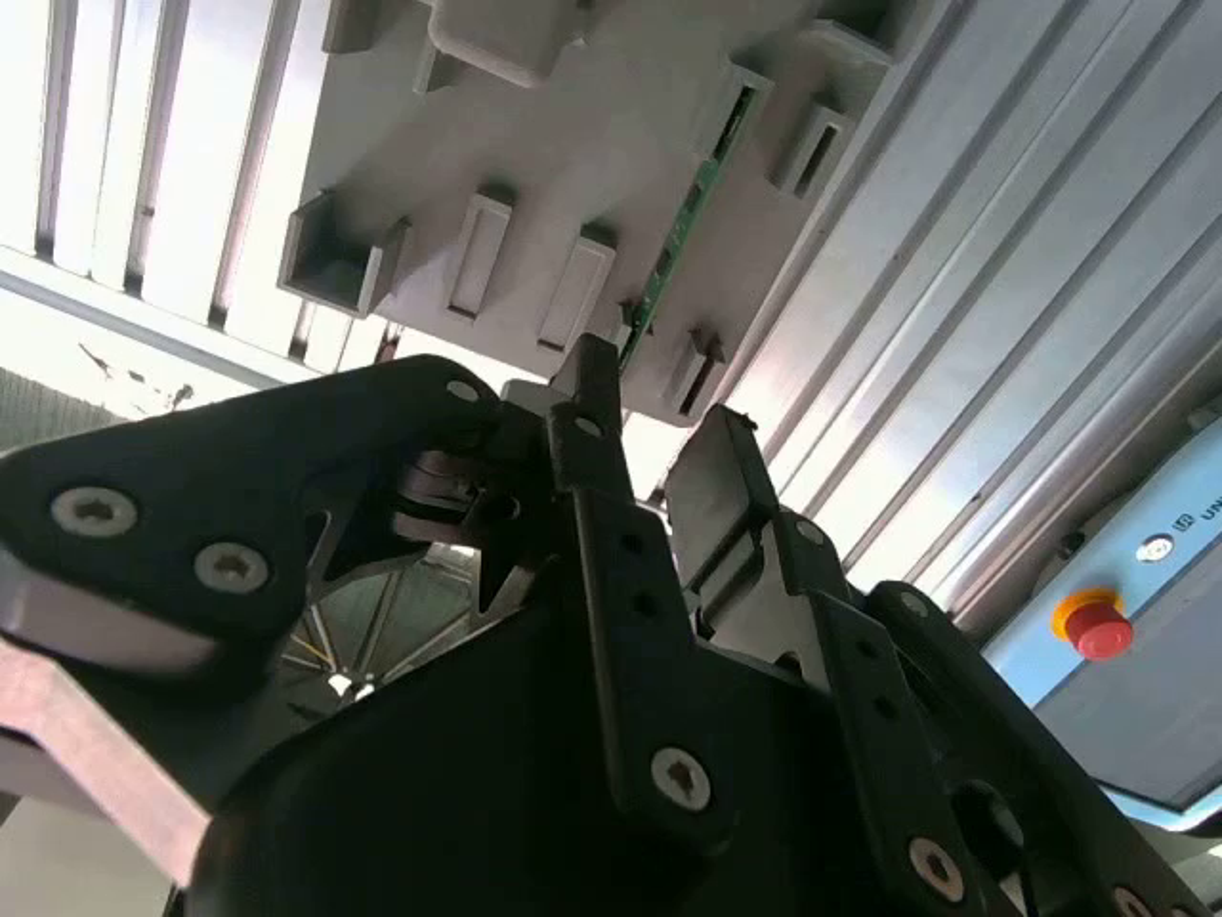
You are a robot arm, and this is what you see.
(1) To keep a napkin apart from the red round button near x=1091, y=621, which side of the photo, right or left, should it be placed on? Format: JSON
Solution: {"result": "left"}
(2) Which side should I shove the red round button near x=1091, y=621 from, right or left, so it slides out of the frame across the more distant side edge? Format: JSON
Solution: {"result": "right"}
